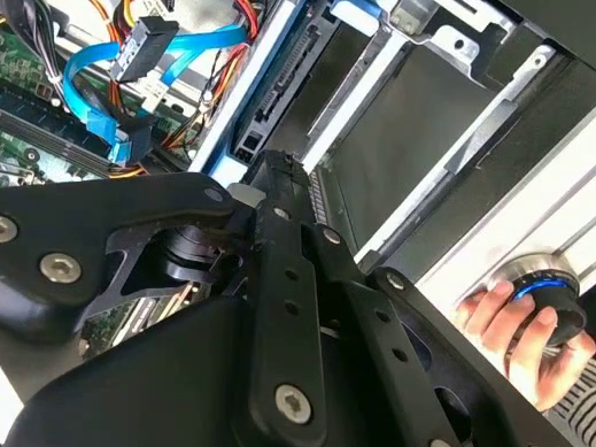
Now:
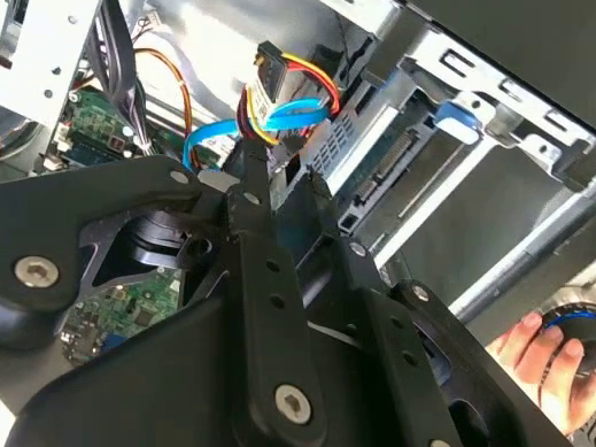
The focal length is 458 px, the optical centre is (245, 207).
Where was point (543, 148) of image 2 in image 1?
[459, 44]
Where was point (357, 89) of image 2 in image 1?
[272, 1]
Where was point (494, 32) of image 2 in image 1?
out of view
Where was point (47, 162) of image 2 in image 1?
out of view
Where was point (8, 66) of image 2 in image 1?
out of view
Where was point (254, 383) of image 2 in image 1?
on the gripper
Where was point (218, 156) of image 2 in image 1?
[143, 97]
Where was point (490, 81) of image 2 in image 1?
out of view
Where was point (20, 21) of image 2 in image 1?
out of view
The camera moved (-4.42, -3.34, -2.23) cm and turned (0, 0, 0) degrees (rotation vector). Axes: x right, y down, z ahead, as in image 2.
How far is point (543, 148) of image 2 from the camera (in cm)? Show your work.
Same point in image 1: (459, 44)
Lens distortion: small
Without the rotation = (459, 44) rotated by (0, 0, 0) degrees = (459, 44)
Disparity in y = 44 − 148 = -104 px
Pixels from centre = 44 − 207 = -163 px
Depth = (focal length × move down − pixels from centre × move ahead) ÷ disparity = (458 × (-3.34) − (-163) × (-2.23)) ÷ (-104) = (-1529.72 − 363.49) ÷ (-104) = -1893.21 ÷ (-104) = 18.2 cm
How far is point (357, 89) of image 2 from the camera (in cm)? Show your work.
Same point in image 1: (272, 1)
Lens distortion: small
Without the rotation = (272, 1) rotated by (0, 0, 0) degrees = (272, 1)
Disparity in y = 1 − 89 = -88 px
Pixels from centre = 1 − 207 = -206 px
Depth = (focal length × move down − pixels from centre × move ahead) ÷ disparity = (458 × (-3.34) − (-206) × (-2.23)) ÷ (-88) = (-1529.72 − 459.38) ÷ (-88) = -1989.1 ÷ (-88) = 22.6 cm
